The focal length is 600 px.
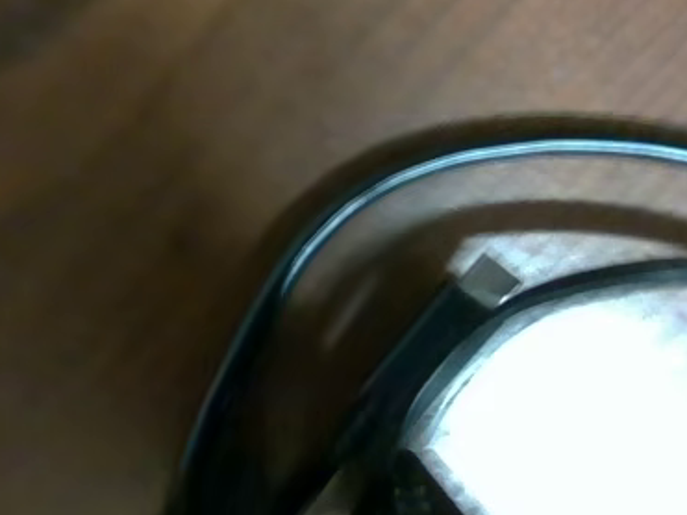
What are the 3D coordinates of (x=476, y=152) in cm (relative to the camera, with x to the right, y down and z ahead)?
(1.9, -1.5, 8.6)

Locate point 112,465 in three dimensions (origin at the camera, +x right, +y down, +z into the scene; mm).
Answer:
(-36, 33, 91)

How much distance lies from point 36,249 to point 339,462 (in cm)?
5.4

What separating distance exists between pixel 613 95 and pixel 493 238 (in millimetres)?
26

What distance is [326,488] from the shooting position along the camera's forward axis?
3.58 inches

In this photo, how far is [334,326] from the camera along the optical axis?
0.090 meters

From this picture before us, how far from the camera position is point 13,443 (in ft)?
0.291

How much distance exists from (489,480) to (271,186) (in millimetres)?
59

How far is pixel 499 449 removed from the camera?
0.318 feet

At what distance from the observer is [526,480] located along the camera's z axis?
0.330 ft

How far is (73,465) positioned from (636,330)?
0.091 meters

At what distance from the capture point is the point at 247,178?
0.083 metres

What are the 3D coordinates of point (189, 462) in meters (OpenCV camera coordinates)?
(-0.024, 0.031, 0.091)

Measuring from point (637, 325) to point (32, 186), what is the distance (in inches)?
3.64

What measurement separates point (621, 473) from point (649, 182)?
1.95 inches

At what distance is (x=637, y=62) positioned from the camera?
8.6 cm

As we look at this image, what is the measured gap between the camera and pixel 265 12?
7.8 cm

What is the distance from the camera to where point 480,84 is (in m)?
0.084
